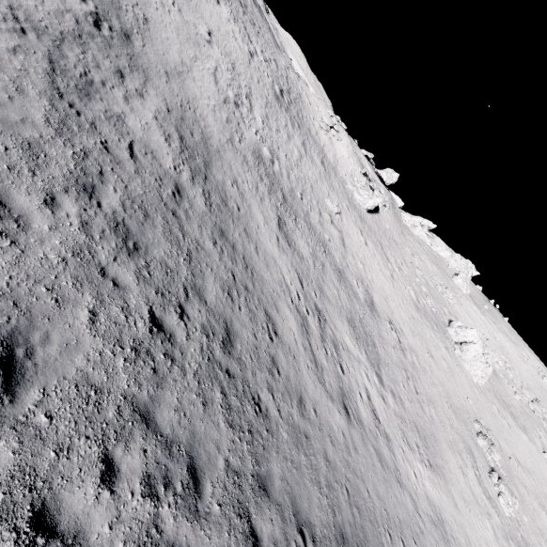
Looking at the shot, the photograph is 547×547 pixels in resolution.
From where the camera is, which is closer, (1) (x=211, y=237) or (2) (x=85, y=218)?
(2) (x=85, y=218)

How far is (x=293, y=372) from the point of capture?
12.2 metres

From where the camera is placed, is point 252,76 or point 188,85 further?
point 252,76

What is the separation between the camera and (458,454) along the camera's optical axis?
21.6m

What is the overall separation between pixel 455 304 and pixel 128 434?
153 feet

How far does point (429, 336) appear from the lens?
3016cm

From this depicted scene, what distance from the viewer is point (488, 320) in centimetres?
4778

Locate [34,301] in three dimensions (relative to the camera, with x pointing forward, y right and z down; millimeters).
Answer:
(5641, -4471, 521)

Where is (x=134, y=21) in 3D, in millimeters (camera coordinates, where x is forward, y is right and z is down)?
(14350, -6593, -12009)

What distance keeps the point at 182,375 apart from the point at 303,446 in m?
5.44

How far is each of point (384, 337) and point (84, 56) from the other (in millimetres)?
23361

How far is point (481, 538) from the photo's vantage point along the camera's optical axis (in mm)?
18337

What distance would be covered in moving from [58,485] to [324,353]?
12498 millimetres

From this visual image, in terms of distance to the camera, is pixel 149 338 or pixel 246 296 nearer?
pixel 149 338

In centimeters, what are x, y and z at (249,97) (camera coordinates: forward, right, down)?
(2408, -190, -1409)

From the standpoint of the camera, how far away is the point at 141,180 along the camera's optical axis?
10018 millimetres

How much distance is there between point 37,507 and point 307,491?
7555 millimetres

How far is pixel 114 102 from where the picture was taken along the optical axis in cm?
1076

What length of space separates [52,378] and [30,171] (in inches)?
187

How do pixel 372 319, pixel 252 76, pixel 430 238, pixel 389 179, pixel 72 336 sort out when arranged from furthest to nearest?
pixel 430 238
pixel 389 179
pixel 252 76
pixel 372 319
pixel 72 336

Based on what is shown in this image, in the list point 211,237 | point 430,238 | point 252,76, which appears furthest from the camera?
point 430,238

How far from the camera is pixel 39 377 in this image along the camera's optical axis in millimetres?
5143

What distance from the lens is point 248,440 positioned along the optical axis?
838cm
